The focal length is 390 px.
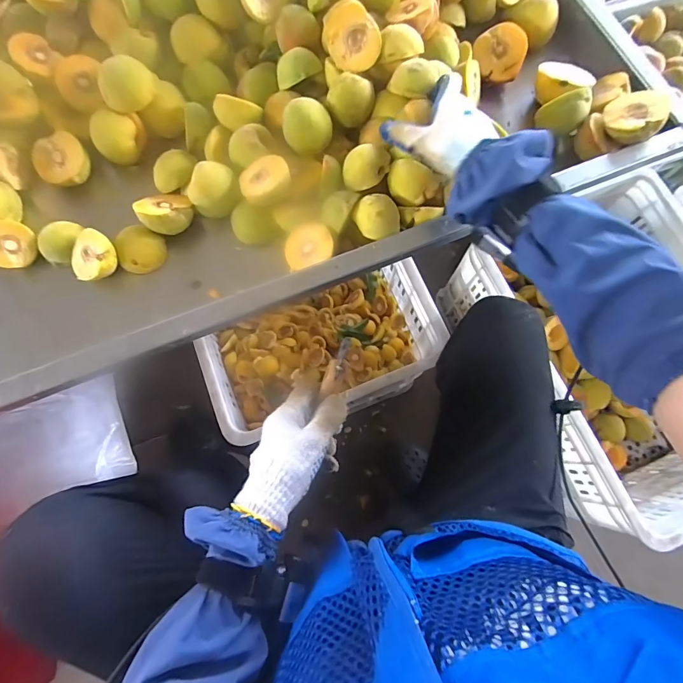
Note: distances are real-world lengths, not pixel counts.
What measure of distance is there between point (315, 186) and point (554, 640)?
1.525ft

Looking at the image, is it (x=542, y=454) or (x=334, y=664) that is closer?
(x=334, y=664)

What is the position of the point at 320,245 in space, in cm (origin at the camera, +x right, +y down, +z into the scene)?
(-2.4, -11.0, 45.0)

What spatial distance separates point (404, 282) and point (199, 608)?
513 millimetres

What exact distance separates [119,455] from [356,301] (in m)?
0.460

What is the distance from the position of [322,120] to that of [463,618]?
1.569ft

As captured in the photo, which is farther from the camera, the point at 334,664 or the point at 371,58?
the point at 371,58

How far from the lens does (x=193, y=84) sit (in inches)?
19.83

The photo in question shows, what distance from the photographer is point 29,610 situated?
0.315 meters

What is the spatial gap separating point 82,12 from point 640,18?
952 millimetres

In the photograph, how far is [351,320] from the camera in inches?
27.94

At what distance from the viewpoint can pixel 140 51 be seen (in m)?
0.488

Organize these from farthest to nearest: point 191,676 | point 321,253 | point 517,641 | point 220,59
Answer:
1. point 220,59
2. point 321,253
3. point 191,676
4. point 517,641

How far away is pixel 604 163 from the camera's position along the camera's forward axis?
1.573ft

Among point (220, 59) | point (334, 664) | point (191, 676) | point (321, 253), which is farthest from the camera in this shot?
point (220, 59)

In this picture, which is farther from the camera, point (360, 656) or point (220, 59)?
point (220, 59)

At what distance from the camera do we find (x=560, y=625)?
208mm

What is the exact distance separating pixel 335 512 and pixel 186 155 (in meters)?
0.651

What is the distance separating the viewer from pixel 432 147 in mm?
396

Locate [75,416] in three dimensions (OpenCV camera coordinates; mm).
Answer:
(-399, 113, 592)

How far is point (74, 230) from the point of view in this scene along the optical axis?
467 mm

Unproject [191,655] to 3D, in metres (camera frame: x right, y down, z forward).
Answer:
(-0.107, 0.224, 0.281)

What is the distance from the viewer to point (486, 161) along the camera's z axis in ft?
1.170
